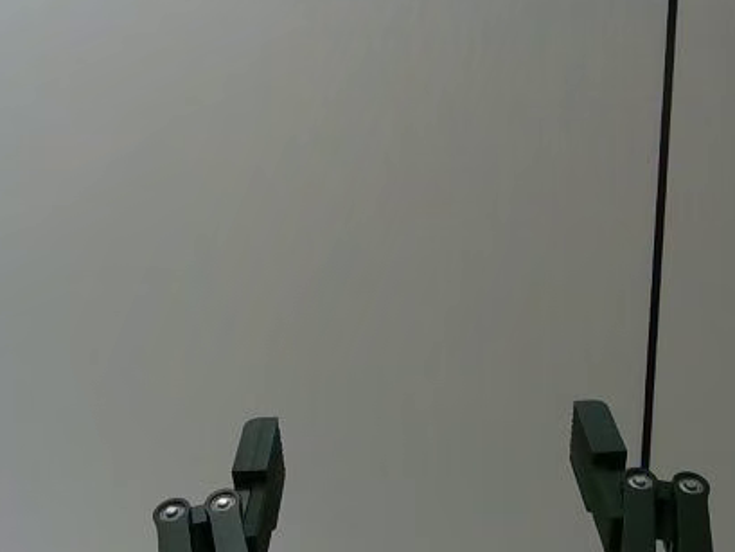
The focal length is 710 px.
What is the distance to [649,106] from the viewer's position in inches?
12.79

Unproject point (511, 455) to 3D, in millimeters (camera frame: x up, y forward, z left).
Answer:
(-91, 365, -74)

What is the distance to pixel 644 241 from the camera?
1.087ft

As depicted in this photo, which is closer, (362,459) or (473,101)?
(473,101)

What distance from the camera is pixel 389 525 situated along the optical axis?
394mm

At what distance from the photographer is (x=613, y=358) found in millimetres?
341

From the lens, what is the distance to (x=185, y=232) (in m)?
0.428

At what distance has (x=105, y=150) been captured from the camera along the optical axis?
1.462ft

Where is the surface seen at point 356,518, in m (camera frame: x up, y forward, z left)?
(-0.133, 0.401, 0.005)

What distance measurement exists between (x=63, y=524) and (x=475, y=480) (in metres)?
0.277

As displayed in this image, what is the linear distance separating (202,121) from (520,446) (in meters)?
0.255

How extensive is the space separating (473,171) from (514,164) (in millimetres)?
22

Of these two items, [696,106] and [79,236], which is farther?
[79,236]

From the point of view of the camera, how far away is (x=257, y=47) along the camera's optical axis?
40.0 centimetres

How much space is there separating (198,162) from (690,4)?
280 mm

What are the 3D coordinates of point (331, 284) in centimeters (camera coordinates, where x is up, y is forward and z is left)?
(-0.4, 39.5, 1.9)

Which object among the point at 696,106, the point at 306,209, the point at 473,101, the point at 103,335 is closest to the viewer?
the point at 696,106

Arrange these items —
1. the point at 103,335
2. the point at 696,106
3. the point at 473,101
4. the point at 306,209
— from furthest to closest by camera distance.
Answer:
the point at 103,335, the point at 306,209, the point at 473,101, the point at 696,106

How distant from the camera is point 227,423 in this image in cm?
42.7

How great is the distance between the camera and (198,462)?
1.432 feet

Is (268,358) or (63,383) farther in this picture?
(63,383)

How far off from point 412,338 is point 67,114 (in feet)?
0.872

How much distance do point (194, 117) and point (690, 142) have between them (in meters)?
0.275
